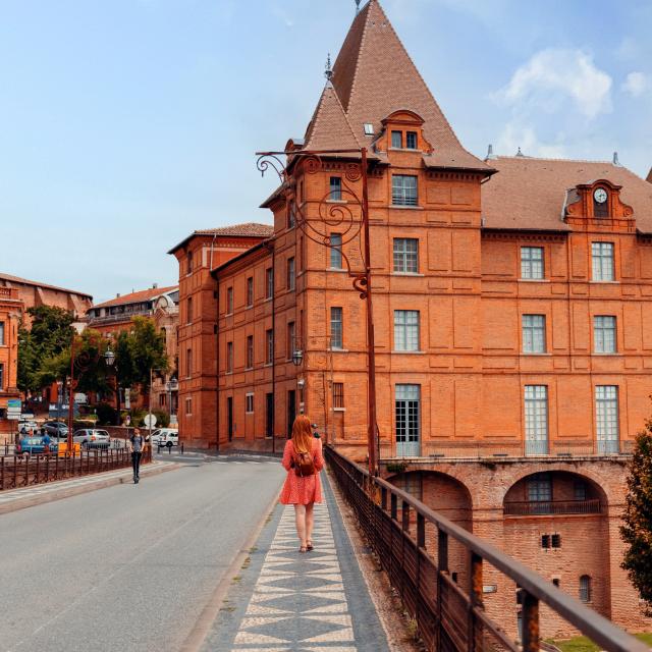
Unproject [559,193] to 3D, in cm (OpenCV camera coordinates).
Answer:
(1346, -765, 5494)

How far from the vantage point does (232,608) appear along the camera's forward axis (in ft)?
28.3

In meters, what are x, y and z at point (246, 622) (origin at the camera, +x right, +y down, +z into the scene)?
(-0.67, 2.48, 7.96)

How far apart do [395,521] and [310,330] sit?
3761 centimetres

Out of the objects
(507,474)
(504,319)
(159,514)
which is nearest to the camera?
(159,514)

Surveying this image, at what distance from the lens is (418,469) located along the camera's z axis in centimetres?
4281

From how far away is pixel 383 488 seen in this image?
11.4 metres

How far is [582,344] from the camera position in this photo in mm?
51688

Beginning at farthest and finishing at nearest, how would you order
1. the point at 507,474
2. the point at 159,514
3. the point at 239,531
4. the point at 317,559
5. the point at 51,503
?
the point at 507,474, the point at 51,503, the point at 159,514, the point at 239,531, the point at 317,559

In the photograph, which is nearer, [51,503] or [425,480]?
[51,503]

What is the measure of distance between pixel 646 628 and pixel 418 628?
124ft

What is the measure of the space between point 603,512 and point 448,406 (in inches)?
352

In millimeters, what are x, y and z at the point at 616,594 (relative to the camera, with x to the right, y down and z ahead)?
(13203, 12186, 43312)

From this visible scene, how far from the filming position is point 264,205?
188ft

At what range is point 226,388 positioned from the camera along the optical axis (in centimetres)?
6512

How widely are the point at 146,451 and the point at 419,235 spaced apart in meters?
17.2

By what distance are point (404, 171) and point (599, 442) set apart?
1769cm

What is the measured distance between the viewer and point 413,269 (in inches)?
1909

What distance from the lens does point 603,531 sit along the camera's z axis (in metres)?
44.1

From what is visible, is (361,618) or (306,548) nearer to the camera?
(361,618)

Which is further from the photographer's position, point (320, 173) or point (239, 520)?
point (320, 173)

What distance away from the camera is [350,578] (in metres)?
10.2

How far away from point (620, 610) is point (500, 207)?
22.2 m
